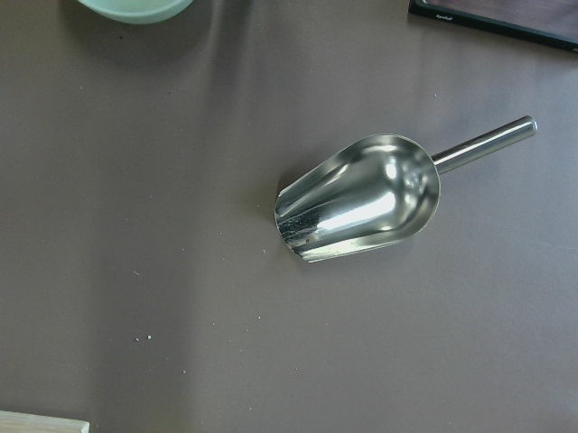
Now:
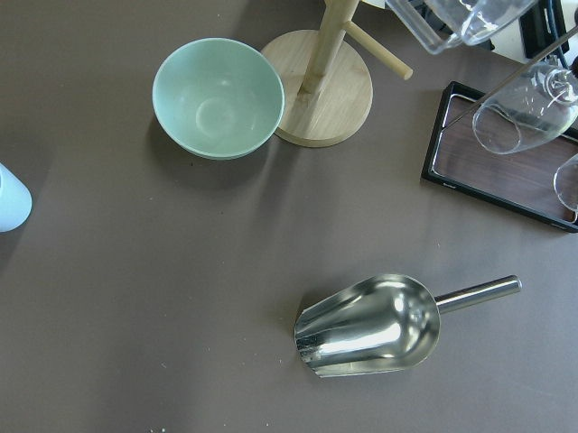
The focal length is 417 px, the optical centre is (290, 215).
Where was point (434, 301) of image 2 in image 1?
[432, 161]
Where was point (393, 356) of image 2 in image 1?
[388, 229]
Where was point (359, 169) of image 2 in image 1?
[330, 12]
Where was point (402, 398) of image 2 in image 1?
[404, 271]
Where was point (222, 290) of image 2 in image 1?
[186, 183]
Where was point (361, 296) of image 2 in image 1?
[347, 165]
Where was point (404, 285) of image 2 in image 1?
[395, 147]
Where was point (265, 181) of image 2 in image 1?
[214, 46]
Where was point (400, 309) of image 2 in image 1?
[393, 176]
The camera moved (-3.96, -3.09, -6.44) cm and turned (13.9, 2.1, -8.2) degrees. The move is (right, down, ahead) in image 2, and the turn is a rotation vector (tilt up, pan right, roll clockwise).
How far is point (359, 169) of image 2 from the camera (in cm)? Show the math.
Same point in image 1: (330, 12)
Lens distortion: small
Corrected for the turn = (330, 12) rotated by (-13.9, -2.1, 8.2) degrees = (331, 132)
Parallax in y = 132 - 169 = -37 px
Pixels from centre = 132 - 215 = -83 px
Depth = (focal length × move down - pixels from centre × move ahead) / parallax = (417 × (-3.09) - (-83) × (-6.44)) / (-37) = (-1288.53 - 534.52) / (-37) = -1823.05 / (-37) = 49.3 cm
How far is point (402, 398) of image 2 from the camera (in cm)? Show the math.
Same point in image 1: (404, 271)
Lens distortion: small
Corrected for the turn = (404, 271) rotated by (-13.9, -2.1, 8.2) degrees = (378, 394)
Parallax in x = 378 - 402 = -24 px
Pixels from centre = 378 - 290 = 88 px
Depth = (focal length × move right - pixels from centre × move ahead) / parallax = (417 × (-3.96) - 88 × (-6.44)) / (-24) = (-1651.32 - (-566.72)) / (-24) = -1084.6 / (-24) = 45.2 cm
